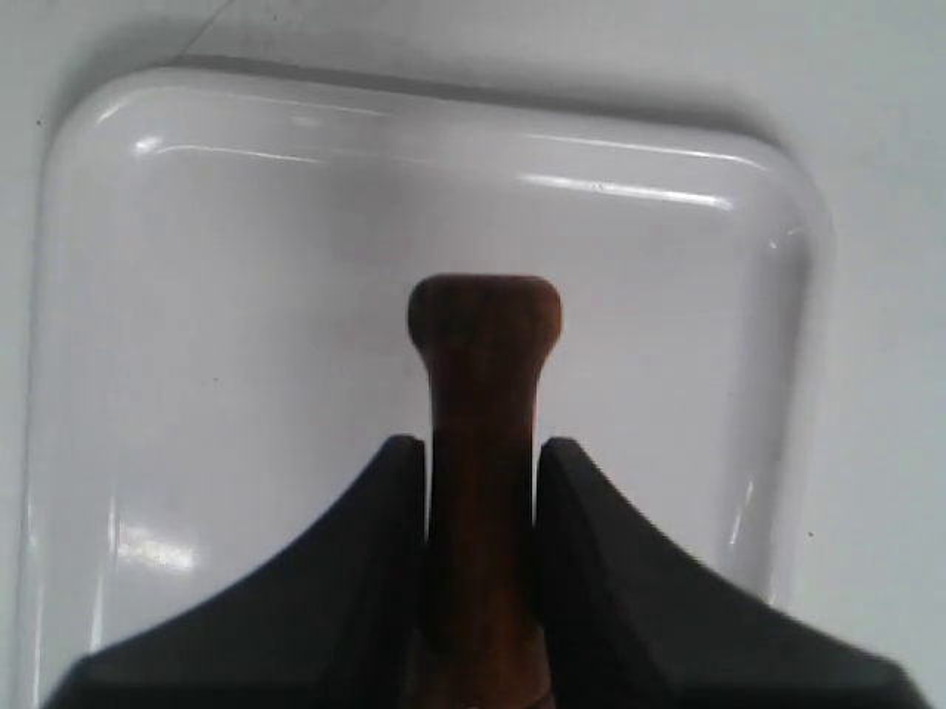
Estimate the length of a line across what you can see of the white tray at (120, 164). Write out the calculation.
True span ~ 20.4 cm
Edge pixels: (32, 384), (788, 413)
Span in pixels = sqrt((788 - 32)**2 + (413 - 384)**2) = 757 px
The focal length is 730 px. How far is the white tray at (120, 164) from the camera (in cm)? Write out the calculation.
Distance = focal length * true span / span in pixels = 730 * 20.4 / 757 = 19.7 cm
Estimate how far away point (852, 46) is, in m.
0.19
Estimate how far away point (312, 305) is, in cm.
19.5
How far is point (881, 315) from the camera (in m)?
0.20
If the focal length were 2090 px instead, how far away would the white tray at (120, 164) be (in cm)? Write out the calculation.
Distance = focal length * true span / span in pixels = 2090 * 20.4 / 757 = 56.3 cm
